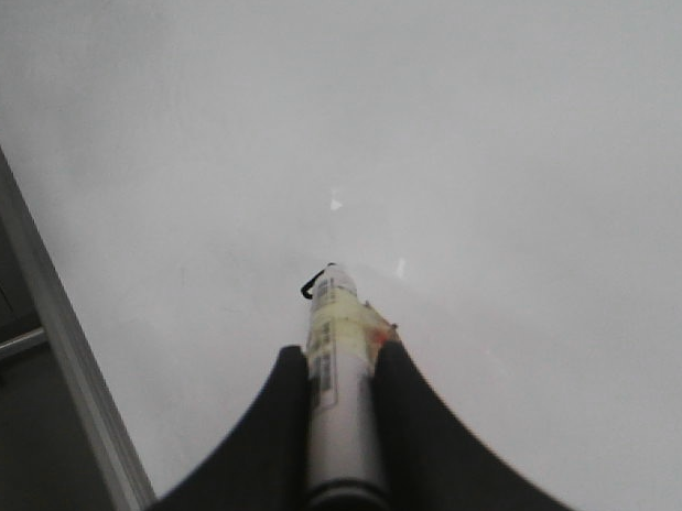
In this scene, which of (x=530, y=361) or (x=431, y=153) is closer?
(x=530, y=361)

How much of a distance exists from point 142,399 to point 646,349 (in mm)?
201

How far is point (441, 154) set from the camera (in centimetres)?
19.3

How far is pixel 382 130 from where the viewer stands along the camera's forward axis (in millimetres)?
207

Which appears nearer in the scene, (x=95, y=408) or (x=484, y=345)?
(x=484, y=345)

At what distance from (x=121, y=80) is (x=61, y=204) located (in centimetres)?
7.8

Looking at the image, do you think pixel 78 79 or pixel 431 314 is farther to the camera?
pixel 78 79

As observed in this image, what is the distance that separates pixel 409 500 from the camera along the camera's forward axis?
2.73 inches

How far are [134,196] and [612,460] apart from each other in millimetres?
235

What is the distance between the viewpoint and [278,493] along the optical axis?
0.215 feet

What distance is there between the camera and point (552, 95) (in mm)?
177

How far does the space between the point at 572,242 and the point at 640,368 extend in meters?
0.040

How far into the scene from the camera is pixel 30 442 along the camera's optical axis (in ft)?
3.568

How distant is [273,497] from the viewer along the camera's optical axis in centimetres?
6.5

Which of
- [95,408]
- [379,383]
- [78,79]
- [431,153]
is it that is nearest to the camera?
[379,383]

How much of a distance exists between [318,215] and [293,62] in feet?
0.247

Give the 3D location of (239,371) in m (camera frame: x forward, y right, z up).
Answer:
(0.220, -0.041, -0.047)

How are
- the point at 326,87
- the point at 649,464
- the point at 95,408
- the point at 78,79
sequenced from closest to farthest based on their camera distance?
the point at 649,464, the point at 326,87, the point at 95,408, the point at 78,79

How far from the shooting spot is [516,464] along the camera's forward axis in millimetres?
162

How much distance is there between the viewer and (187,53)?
0.279 meters

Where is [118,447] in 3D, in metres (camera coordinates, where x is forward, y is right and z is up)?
(0.244, -0.098, -0.085)

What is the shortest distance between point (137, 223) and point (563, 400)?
209 mm

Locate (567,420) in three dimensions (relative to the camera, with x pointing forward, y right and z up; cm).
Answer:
(15.7, 6.5, -4.7)
